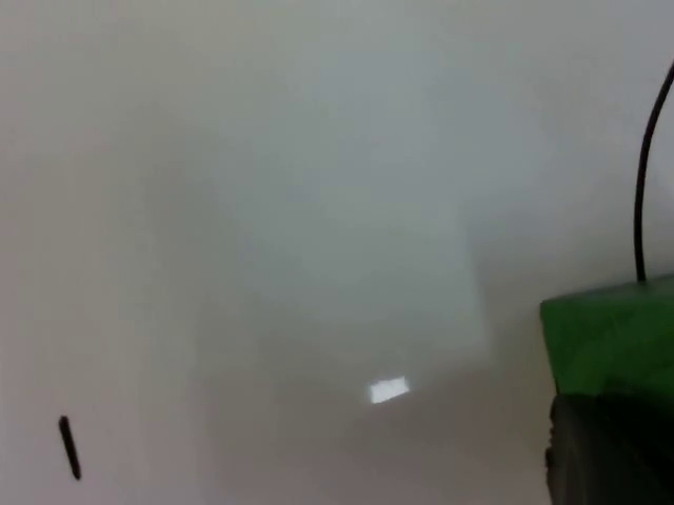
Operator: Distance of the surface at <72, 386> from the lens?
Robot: In camera coordinates, the surface at <72, 386> has a depth of 0.130 metres.
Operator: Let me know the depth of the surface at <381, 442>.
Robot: The picture puts the surface at <381, 442> at a depth of 0.140 metres.
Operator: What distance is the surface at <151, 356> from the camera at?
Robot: In camera coordinates, the surface at <151, 356> has a depth of 0.133 metres.
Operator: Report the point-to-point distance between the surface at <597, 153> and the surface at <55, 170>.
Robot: The Euclidean distance from the surface at <597, 153> to the surface at <55, 170> measures 0.125 metres.
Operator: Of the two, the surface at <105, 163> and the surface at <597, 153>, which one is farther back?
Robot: Comparing how far the surface at <105, 163> and the surface at <597, 153> are from the camera, the farther is the surface at <597, 153>.
